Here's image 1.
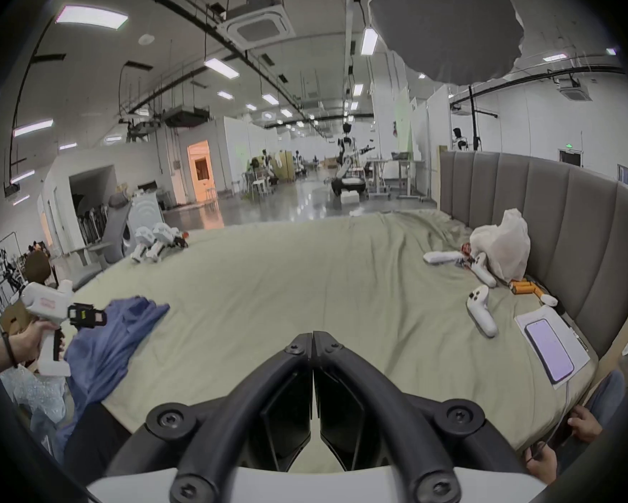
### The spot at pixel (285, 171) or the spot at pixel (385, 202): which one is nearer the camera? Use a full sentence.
Of the spot at pixel (285, 171) and the spot at pixel (385, 202), the camera is closer to the spot at pixel (385, 202).

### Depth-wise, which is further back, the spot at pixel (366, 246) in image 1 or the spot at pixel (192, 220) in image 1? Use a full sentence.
Given the spot at pixel (366, 246) in image 1 and the spot at pixel (192, 220) in image 1, the farther one from the lens is the spot at pixel (192, 220) in image 1.

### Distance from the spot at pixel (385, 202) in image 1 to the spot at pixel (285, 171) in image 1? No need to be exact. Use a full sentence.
The spot at pixel (285, 171) in image 1 and the spot at pixel (385, 202) in image 1 are 4.9 metres apart.

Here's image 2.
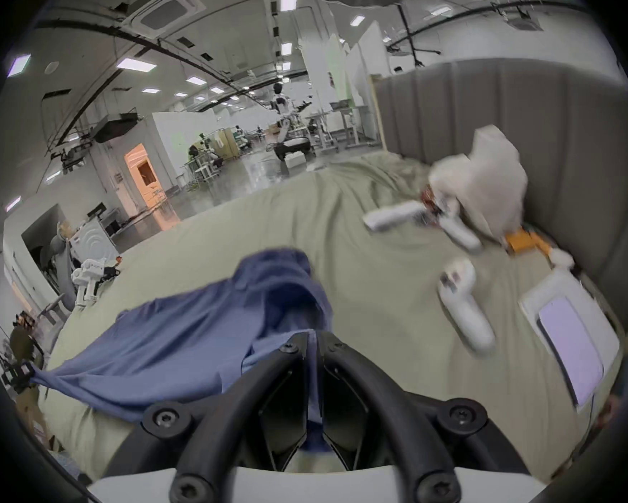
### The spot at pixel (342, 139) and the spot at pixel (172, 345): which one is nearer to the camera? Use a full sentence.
Between the spot at pixel (342, 139) and the spot at pixel (172, 345), the one that comes first in depth is the spot at pixel (172, 345).

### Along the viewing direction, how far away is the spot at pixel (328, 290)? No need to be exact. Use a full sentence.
Measured from the camera, the spot at pixel (328, 290) is 0.3 metres away.

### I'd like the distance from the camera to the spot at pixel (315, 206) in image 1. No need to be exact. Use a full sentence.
The camera sees the spot at pixel (315, 206) in image 1 at a depth of 3.7 metres.

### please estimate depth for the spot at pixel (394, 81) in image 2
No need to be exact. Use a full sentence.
Looking through the camera, the spot at pixel (394, 81) in image 2 is about 0.5 metres away.

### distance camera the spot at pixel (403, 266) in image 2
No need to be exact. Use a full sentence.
The distance from the camera to the spot at pixel (403, 266) in image 2 is 0.3 metres.

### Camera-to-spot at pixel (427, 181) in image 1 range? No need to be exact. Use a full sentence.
The distance from the camera to the spot at pixel (427, 181) in image 1 is 3.1 metres.

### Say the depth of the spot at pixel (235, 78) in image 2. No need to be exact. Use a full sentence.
From the lens, the spot at pixel (235, 78) in image 2 is about 5.2 metres away.

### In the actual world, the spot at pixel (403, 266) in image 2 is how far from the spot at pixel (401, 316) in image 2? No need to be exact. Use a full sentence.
The 3D distance between the spot at pixel (403, 266) in image 2 and the spot at pixel (401, 316) in image 2 comes to 0.1 metres.

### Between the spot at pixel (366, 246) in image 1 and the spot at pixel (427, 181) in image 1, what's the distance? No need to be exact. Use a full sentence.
The Euclidean distance from the spot at pixel (366, 246) in image 1 to the spot at pixel (427, 181) in image 1 measures 3.3 metres.

